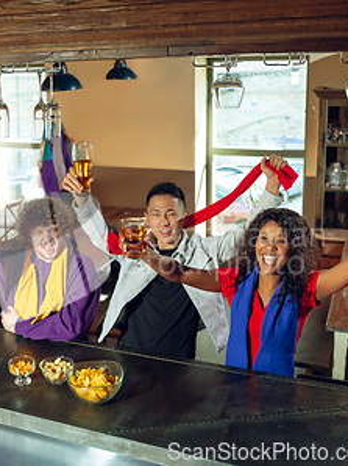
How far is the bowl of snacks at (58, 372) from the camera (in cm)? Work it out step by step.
Endpoints: (39, 364), (73, 364)
Physical span ≈ 12.1 cm
Span in the image = 73 - 39 = 34 px
Focal length ≈ 570 px
Distance = focal length * physical span / span in the image = 570 * 12.1 / 34 = 202.9 cm
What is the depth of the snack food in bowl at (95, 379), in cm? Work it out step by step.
Endpoints: (66, 380), (123, 380)
Physical span ≈ 18.4 cm
Span in the image = 123 - 66 = 57 px
Distance = focal length * physical span / span in the image = 570 * 18.4 / 57 = 184.0 cm
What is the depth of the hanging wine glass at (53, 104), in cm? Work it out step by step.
Endpoints: (51, 74), (55, 138)
Physical span ≈ 27.9 cm
Span in the image = sqrt((55 - 51)^2 + (138 - 74)^2) = 64 px
Distance = focal length * physical span / span in the image = 570 * 27.9 / 64 = 248.5 cm
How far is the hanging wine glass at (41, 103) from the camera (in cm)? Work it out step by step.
Endpoints: (39, 72), (39, 139)
Physical span ≈ 28.1 cm
Span in the image = 139 - 72 = 67 px
Distance = focal length * physical span / span in the image = 570 * 28.1 / 67 = 239.1 cm
